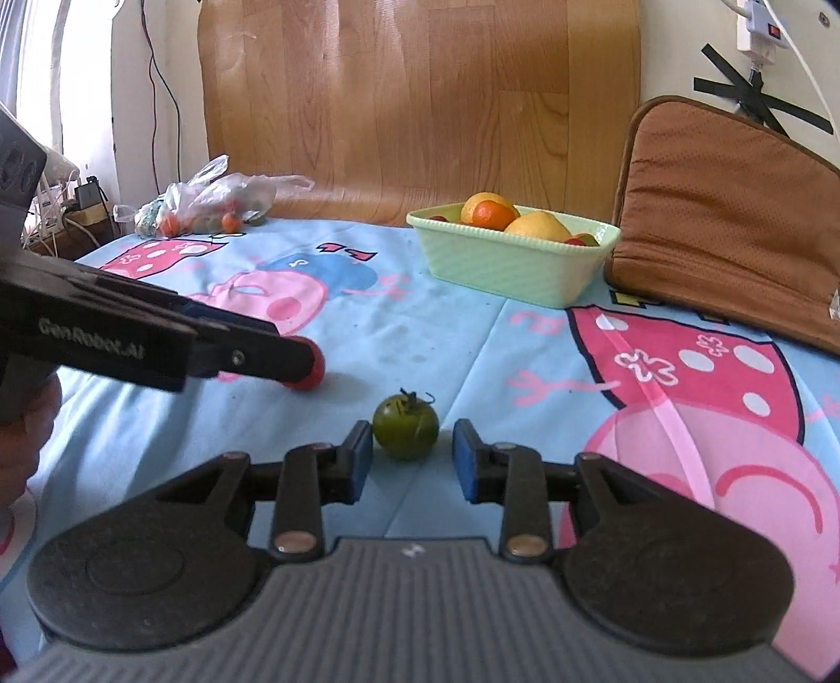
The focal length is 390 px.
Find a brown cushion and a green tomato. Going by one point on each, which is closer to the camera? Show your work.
Brown cushion: pixel (727, 214), depth ≈ 34.2 cm
Green tomato: pixel (407, 427), depth ≈ 14.1 cm
Comparison: 14.1 < 34.2
Closer to the camera: green tomato
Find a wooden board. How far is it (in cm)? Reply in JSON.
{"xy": [403, 105], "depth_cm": 47.0}
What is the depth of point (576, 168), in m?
0.428
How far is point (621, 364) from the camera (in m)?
0.214
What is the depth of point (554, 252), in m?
0.253
